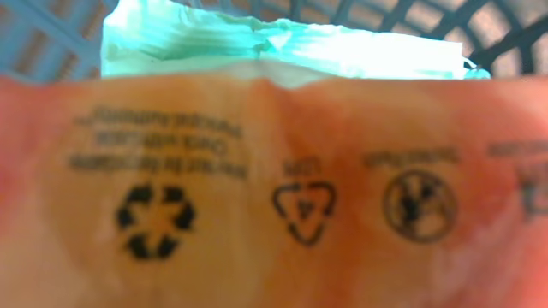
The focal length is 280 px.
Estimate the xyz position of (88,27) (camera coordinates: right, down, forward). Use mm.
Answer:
(-115, -79, 170)

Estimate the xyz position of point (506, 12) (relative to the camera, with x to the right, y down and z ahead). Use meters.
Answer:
(0.132, -0.081, 0.157)

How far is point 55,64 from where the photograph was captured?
6.29 inches

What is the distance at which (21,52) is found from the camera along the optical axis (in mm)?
140

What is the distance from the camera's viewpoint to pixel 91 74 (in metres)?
0.187

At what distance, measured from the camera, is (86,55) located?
0.177m

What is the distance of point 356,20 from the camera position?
21.3 centimetres

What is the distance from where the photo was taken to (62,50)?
0.527ft

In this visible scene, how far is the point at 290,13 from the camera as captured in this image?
235 millimetres

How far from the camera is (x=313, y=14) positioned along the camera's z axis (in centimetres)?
22.6

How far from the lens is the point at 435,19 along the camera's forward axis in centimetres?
18.3

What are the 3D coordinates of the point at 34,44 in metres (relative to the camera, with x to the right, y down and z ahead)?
(-0.126, -0.058, 0.144)
